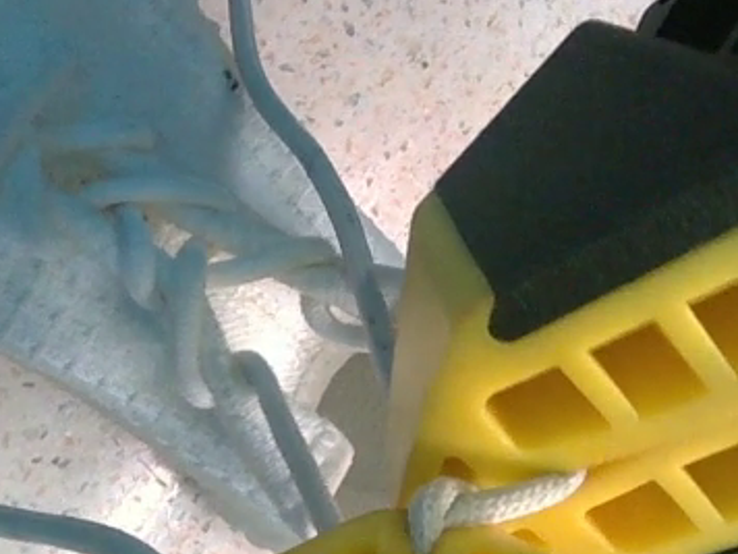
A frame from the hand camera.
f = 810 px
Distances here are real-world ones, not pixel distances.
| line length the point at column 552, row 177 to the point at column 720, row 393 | 2.7 cm |
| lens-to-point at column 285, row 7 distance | 20.8 cm |
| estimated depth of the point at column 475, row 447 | 8.7 cm |
